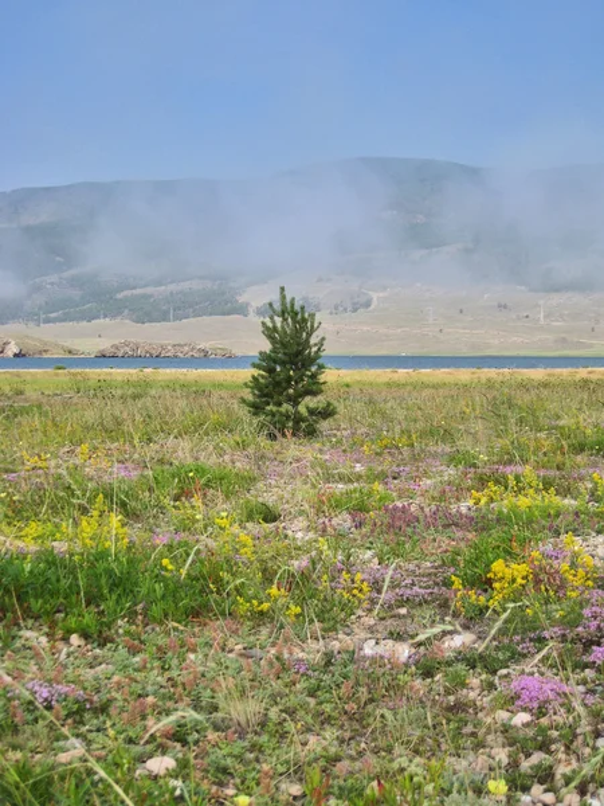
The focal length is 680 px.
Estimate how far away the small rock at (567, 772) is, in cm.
409.6
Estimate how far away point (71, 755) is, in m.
4.090
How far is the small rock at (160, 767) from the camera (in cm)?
411.3
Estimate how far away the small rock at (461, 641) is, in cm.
590.2
